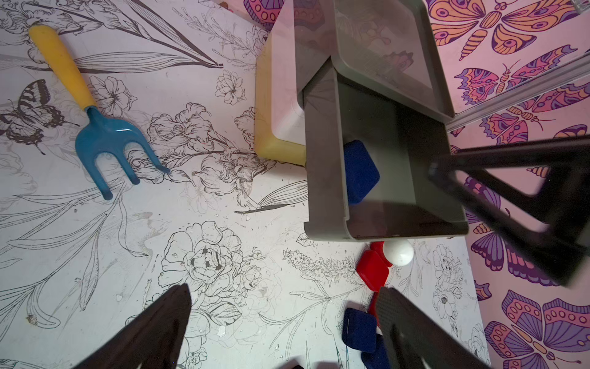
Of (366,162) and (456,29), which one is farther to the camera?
(456,29)

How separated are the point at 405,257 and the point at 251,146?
0.272m

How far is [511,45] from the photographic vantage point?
0.536 metres

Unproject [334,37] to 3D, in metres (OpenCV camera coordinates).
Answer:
(0.035, -0.126, 0.189)

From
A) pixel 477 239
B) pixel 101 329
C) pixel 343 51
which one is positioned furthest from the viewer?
pixel 477 239

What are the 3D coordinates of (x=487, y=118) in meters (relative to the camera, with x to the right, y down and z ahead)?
(0.640, -0.207, 0.720)

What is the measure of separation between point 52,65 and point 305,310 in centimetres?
46.6

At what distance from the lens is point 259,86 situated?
0.371 m

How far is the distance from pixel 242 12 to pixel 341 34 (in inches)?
14.44

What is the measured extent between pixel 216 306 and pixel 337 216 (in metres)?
0.220

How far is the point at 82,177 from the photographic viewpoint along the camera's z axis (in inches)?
9.27

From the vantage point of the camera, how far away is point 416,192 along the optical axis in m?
0.307

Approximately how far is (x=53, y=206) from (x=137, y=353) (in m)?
0.275

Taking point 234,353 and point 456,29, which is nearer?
point 234,353

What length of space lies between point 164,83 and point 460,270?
81.3cm

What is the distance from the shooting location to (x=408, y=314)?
79 millimetres

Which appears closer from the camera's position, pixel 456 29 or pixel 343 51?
pixel 343 51

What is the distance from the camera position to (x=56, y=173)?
225mm

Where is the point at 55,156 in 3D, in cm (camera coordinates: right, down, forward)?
(-28.2, -3.1, 22.8)

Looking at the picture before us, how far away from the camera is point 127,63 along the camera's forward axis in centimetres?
29.0

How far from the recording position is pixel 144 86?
0.295m

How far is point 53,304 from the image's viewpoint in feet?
0.667

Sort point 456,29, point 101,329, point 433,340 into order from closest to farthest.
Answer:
1. point 433,340
2. point 101,329
3. point 456,29
